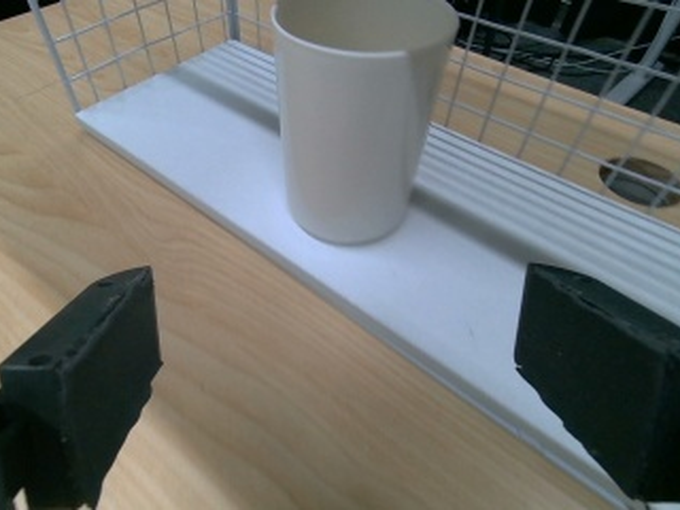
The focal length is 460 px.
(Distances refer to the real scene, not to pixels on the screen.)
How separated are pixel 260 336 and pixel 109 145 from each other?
0.179 metres

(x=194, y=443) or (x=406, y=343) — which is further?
(x=406, y=343)

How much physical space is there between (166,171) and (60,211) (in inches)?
2.72

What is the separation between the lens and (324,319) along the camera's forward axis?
0.229 m

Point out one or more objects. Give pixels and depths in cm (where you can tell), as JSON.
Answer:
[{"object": "tabletop", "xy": [642, 179]}, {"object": "plain white cup", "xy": [360, 117], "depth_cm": 17.9}]

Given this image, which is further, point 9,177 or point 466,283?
point 9,177

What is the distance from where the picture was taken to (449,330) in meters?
0.211

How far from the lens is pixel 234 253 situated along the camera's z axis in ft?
0.829

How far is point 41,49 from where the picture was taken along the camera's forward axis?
1.285 feet

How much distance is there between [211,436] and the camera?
0.188 m

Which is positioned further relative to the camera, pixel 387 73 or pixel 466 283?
pixel 466 283

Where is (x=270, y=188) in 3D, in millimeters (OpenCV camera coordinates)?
(-40, -39, 266)

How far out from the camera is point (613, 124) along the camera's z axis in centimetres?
35.5

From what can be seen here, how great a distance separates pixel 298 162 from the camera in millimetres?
211

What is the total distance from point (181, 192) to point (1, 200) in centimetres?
11.6

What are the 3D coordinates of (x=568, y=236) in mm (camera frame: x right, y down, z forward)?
(119, -10, 254)

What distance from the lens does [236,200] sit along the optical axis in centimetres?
25.8

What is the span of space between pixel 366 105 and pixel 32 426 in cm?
15.0
